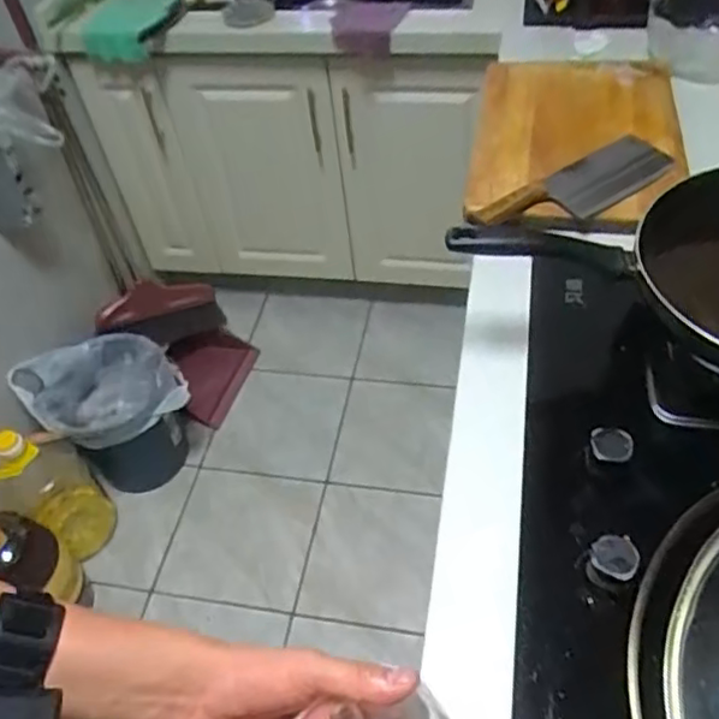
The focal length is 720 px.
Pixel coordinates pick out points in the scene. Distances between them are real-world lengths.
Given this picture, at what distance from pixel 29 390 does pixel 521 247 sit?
3.734 feet

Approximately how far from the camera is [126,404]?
57.87 inches

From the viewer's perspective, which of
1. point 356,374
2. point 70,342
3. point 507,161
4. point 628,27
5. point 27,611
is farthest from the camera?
point 356,374

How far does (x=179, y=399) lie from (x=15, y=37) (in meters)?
0.716

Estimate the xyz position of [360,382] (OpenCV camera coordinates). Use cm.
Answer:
(0.2, 5.9, 180.6)

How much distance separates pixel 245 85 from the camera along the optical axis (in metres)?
1.413

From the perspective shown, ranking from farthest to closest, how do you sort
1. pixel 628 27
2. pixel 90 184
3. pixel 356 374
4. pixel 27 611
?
pixel 356 374 > pixel 90 184 > pixel 628 27 > pixel 27 611

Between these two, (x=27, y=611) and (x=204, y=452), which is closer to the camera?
(x=27, y=611)

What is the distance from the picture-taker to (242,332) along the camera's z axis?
191.3 centimetres

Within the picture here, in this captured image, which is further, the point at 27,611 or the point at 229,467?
the point at 229,467

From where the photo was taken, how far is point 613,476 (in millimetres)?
685

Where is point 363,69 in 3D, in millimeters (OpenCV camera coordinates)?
(8, -523, 1297)

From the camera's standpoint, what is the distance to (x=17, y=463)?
1315 millimetres

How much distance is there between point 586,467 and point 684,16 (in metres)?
0.922

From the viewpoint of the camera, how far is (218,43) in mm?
1291

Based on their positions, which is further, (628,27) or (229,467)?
(229,467)

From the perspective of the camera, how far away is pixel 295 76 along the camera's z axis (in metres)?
1.374

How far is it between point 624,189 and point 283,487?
1.007 meters

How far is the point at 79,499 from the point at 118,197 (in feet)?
2.246

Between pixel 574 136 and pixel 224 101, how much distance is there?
0.740 m

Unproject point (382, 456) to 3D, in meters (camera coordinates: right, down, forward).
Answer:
(0.054, 0.224, 1.668)

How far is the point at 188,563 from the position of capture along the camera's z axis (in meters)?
1.527

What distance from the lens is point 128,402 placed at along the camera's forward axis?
4.837ft
